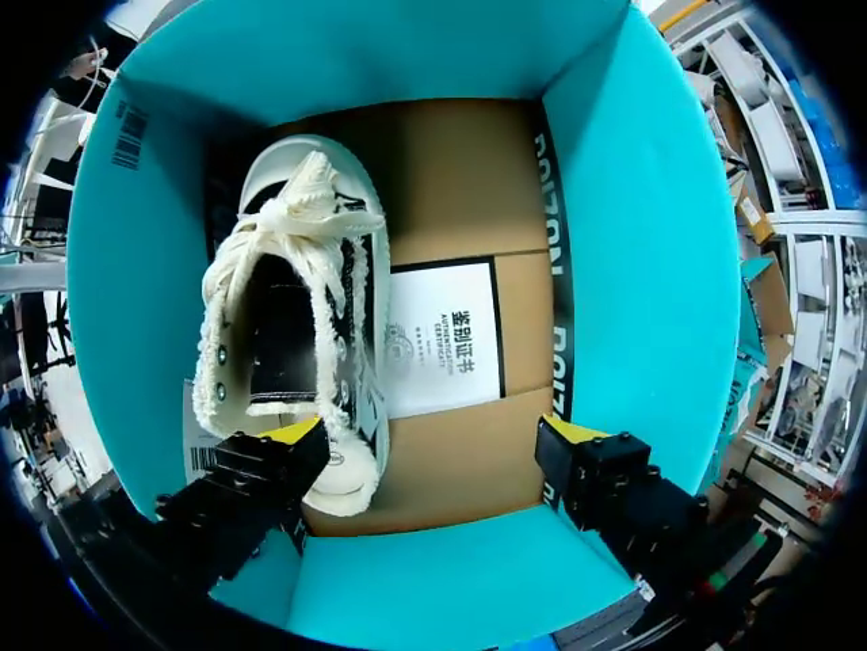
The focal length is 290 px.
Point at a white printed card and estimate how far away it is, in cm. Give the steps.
Location: (440, 339)
Edges: (436, 262), (446, 408)
Size in pixels = sqrt((446 - 436)^2 + (408 - 262)^2) = 146 px
True size: about 11.4 cm
Distance = focal length * true size / size in pixels = 290 * 11.4 / 146 = 22.6 cm
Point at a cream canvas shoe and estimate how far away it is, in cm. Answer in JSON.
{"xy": [291, 326], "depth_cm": 13.3}
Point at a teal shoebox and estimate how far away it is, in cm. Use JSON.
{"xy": [650, 299], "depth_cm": 12.1}
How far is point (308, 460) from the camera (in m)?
0.08
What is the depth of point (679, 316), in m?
0.10
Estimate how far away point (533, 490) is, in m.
0.24
